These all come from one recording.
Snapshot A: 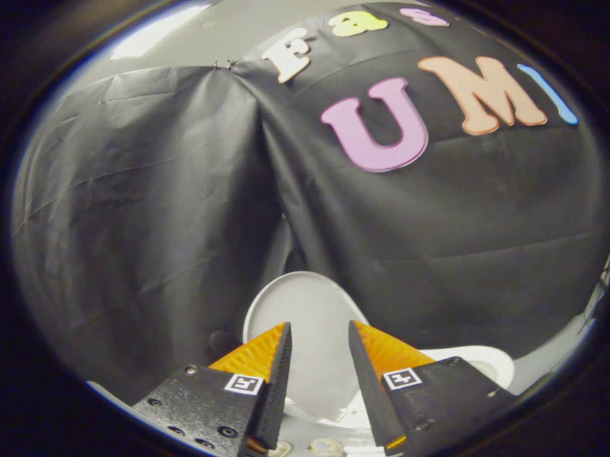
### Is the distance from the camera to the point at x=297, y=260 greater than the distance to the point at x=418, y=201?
Yep.

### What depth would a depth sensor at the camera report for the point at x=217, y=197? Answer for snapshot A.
550mm.

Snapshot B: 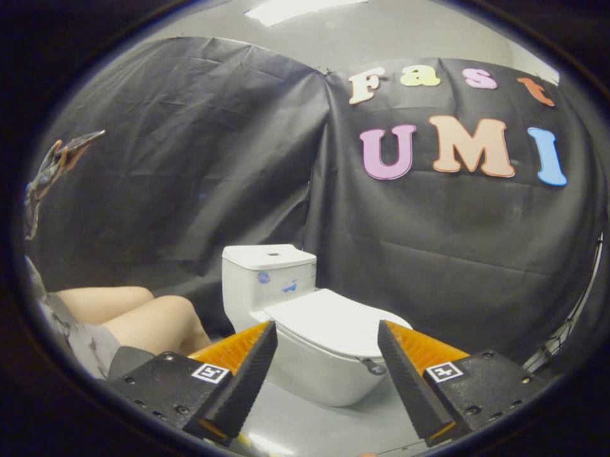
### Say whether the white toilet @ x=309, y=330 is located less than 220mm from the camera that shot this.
Nope.

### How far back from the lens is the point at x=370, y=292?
779mm.

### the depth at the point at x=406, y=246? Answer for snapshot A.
492mm.

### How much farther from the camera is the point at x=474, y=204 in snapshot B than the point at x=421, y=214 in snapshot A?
87mm.

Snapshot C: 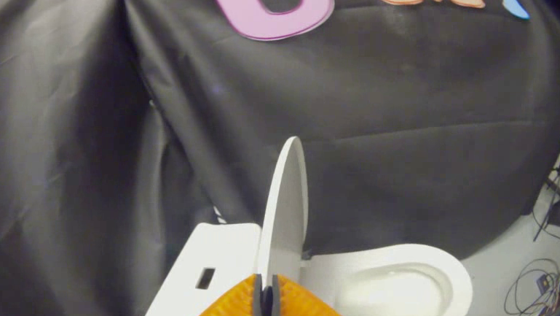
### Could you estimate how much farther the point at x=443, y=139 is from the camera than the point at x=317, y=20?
64mm.

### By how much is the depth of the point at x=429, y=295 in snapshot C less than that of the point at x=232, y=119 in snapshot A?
266mm.

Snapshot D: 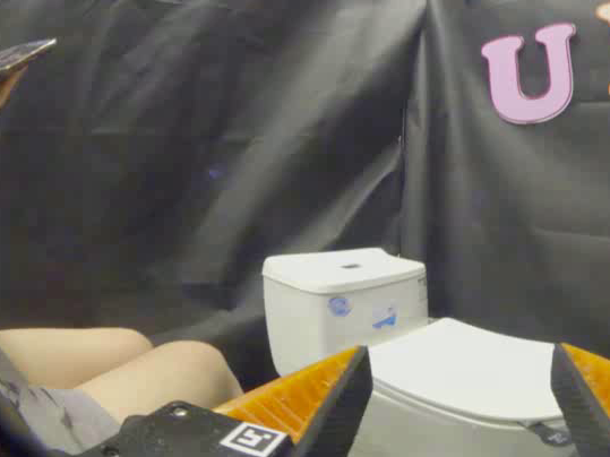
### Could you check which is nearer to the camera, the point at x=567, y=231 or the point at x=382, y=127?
The point at x=567, y=231.

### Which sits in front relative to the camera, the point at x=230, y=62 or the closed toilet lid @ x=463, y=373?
The closed toilet lid @ x=463, y=373.

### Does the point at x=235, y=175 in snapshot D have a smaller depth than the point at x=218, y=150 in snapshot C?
Nope.

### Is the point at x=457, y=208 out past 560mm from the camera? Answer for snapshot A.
Nope.

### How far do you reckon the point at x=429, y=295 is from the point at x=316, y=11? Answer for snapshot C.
735mm.

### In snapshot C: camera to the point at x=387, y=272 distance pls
431mm.

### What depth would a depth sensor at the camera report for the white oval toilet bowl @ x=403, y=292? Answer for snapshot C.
377mm.

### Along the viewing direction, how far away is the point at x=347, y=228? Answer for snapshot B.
893mm.

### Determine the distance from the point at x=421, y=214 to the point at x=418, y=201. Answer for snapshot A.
38mm.

